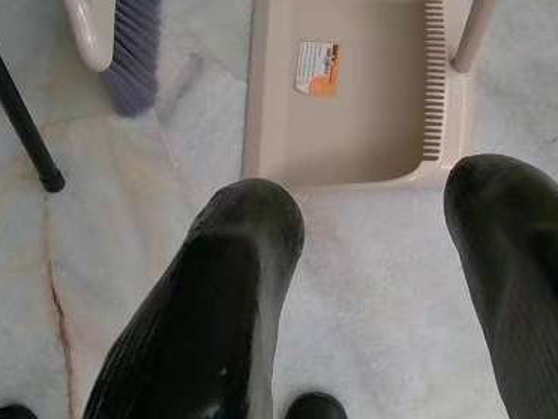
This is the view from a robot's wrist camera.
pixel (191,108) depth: 71 cm
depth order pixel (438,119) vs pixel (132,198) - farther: pixel (132,198)
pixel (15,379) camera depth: 68 cm
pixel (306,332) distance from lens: 66 cm
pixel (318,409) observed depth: 64 cm
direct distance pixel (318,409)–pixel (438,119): 32 cm
